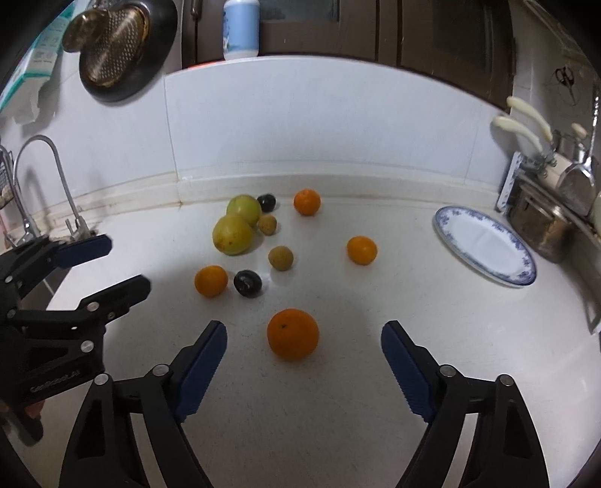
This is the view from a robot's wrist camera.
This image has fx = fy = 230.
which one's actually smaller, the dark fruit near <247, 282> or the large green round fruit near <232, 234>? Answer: the dark fruit
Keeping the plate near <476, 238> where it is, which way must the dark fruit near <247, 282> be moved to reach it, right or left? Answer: right
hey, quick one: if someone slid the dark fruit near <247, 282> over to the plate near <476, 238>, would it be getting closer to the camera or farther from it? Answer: farther
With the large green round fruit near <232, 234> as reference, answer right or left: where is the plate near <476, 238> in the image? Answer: right
